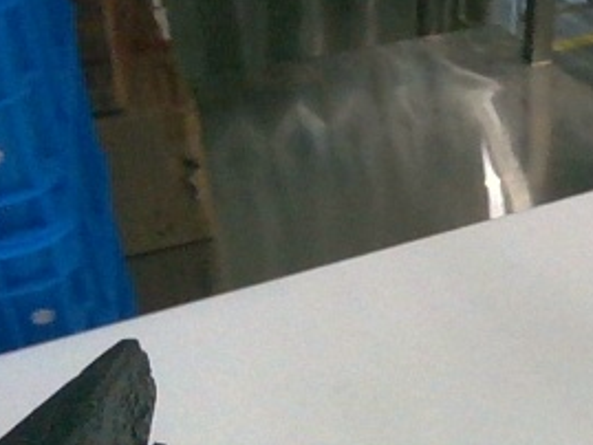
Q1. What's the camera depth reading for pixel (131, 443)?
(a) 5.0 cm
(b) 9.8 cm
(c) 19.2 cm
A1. (b)

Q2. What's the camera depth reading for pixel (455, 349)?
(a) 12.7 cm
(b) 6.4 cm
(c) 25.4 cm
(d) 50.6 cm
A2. (d)

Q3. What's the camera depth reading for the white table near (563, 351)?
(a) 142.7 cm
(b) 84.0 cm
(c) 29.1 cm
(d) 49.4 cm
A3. (d)

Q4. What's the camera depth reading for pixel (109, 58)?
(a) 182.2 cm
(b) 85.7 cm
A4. (b)

